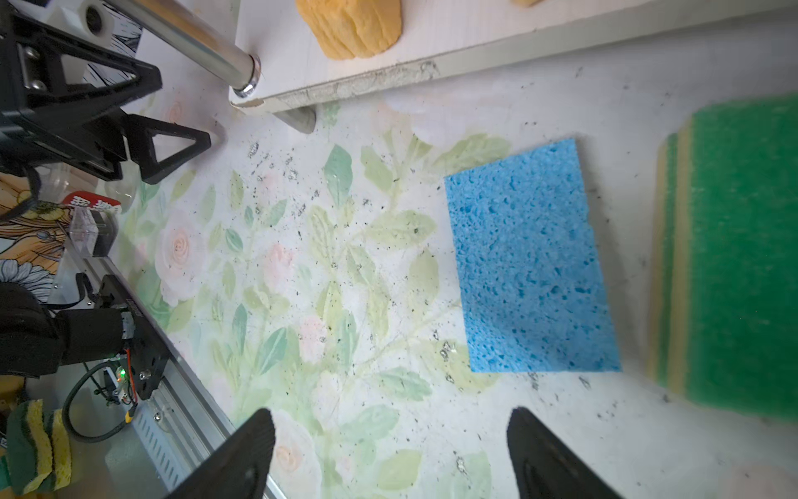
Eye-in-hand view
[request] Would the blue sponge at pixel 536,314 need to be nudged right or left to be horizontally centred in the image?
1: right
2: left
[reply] 2: left
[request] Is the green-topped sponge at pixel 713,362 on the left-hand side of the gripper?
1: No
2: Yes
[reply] 1: No
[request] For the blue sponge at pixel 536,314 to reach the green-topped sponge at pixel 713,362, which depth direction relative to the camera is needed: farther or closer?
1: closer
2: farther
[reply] 1: closer
